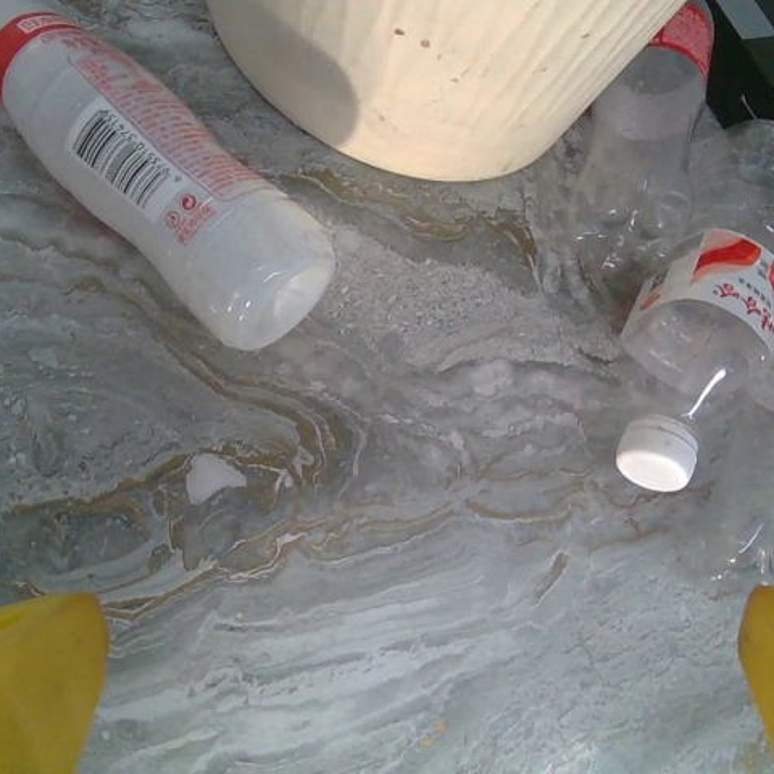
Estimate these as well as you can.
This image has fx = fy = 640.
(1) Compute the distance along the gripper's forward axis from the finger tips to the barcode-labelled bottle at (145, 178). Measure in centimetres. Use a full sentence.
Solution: The remaining forward travel before the fingers are even with the barcode-labelled bottle at (145, 178) is 15.2 centimetres.
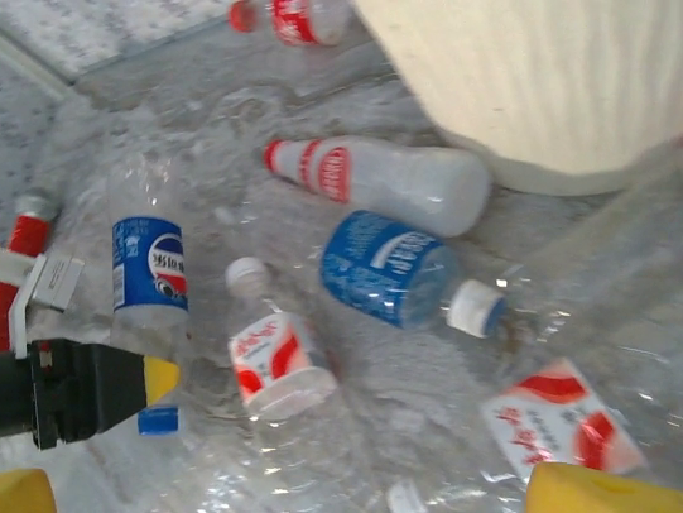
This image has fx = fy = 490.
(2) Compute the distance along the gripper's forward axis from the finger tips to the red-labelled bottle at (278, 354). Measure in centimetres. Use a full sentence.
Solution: The remaining forward travel before the fingers are even with the red-labelled bottle at (278, 354) is 21.2 centimetres.
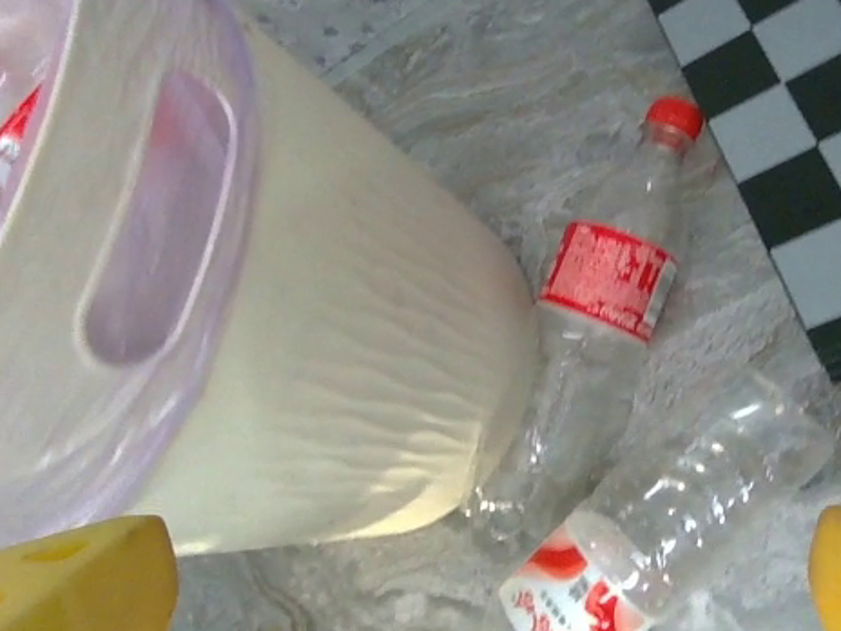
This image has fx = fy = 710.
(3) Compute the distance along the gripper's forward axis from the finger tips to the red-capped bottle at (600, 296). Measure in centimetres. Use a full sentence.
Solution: The remaining forward travel before the fingers are even with the red-capped bottle at (600, 296) is 24.2 centimetres.
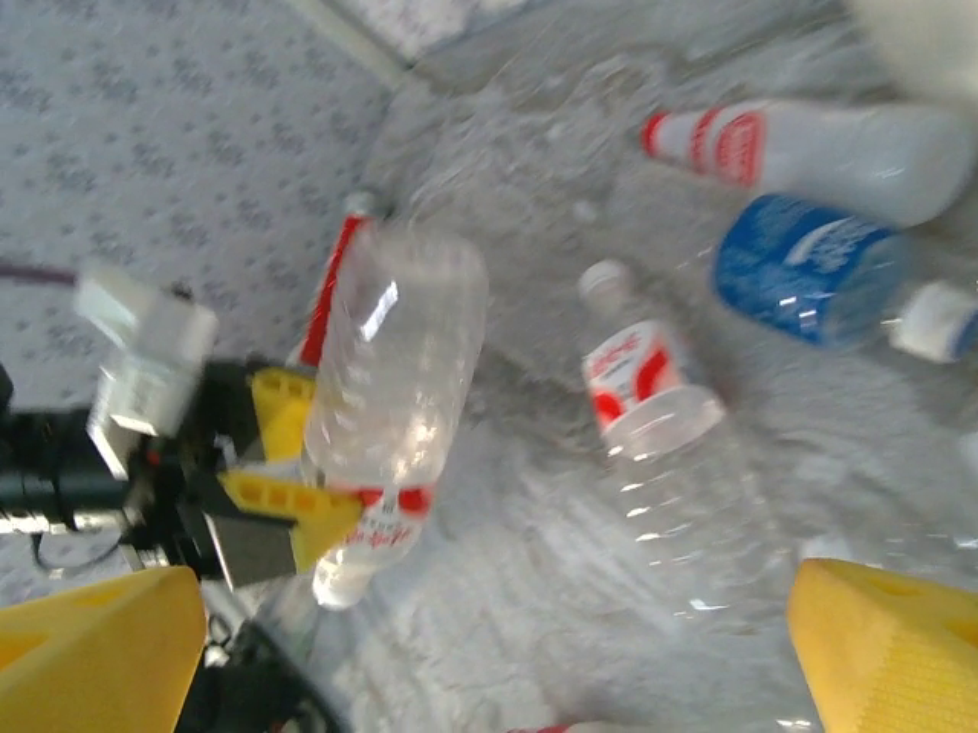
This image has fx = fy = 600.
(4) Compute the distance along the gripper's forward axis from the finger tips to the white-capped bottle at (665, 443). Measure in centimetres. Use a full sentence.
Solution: The remaining forward travel before the fingers are even with the white-capped bottle at (665, 443) is 22.0 centimetres.
